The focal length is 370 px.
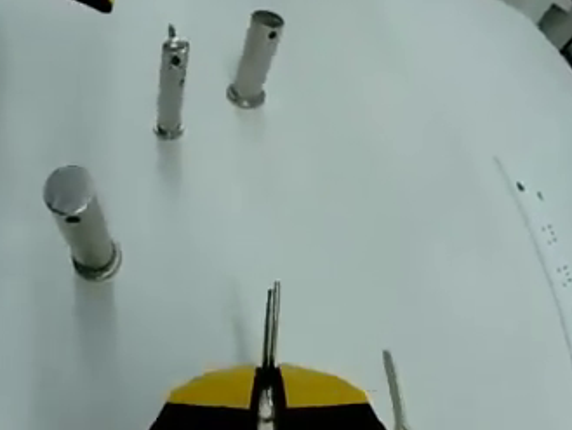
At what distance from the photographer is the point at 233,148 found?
0.219 meters

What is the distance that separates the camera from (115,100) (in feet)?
0.688

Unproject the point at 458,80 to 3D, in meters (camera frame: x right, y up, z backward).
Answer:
(0.192, 0.143, -0.354)

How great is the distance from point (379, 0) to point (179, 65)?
34.7cm

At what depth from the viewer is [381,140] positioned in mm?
264

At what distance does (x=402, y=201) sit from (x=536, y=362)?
0.170m

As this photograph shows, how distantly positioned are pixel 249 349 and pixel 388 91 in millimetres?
239

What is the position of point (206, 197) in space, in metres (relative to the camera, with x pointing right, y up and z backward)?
(-0.044, 0.009, -0.198)

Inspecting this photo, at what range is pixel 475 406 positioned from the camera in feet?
0.617

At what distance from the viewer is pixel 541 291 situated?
252 mm

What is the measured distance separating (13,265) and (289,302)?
5.67 inches

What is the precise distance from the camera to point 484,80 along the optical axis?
0.382 meters

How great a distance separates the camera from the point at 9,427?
11.1 centimetres

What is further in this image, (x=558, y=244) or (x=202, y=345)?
(x=558, y=244)

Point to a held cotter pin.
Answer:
(273, 326)

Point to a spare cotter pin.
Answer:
(395, 394)

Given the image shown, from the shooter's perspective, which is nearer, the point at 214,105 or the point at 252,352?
the point at 252,352

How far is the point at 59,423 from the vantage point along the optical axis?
0.400 feet
